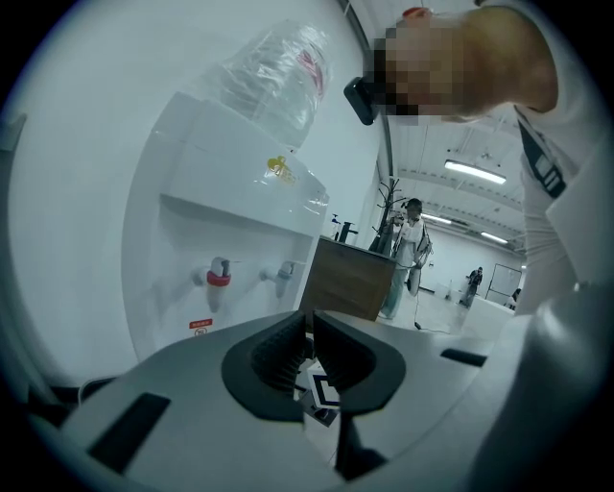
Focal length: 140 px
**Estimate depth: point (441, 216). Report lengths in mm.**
Close to 3855 mm.

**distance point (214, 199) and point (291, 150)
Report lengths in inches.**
My estimate is 8.7 in.

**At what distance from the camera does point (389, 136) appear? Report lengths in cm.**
203.4 cm or so.

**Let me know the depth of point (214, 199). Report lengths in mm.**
Looks like 128 mm.

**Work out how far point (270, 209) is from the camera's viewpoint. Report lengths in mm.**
That's 187 mm.

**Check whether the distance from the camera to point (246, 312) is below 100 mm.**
Nope.

